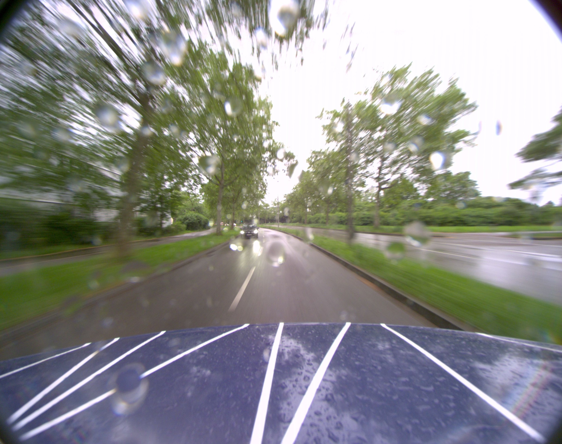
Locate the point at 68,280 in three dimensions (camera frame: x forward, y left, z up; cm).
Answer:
(555, 602, -157)

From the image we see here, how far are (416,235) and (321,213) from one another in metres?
49.2

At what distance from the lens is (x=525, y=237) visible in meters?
13.8

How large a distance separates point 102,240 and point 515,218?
46.3m

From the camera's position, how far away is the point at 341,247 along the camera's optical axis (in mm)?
9396

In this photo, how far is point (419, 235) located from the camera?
54.0 feet

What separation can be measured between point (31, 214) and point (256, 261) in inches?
487

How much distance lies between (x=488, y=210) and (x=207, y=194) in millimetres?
42594

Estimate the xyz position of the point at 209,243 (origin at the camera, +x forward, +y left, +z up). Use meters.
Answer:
(13.87, 5.07, -1.34)

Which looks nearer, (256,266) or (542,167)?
(256,266)

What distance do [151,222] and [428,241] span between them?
2490 cm

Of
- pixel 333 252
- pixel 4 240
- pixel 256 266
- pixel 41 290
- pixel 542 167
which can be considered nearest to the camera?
pixel 41 290

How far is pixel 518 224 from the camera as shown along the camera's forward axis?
26.2 m

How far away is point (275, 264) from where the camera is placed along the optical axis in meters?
7.96

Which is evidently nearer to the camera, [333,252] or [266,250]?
[333,252]

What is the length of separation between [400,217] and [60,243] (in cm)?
4223

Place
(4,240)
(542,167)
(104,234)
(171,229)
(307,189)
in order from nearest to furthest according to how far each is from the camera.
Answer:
(4,240) < (104,234) < (542,167) < (171,229) < (307,189)

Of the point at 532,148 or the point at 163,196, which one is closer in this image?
the point at 532,148

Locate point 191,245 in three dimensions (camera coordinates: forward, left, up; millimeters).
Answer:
(13844, 6383, -1464)

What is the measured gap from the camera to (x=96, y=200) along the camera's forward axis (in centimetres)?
1460

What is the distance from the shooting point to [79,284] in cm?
514

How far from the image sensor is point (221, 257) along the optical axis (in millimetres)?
10446

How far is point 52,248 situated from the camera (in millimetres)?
11490
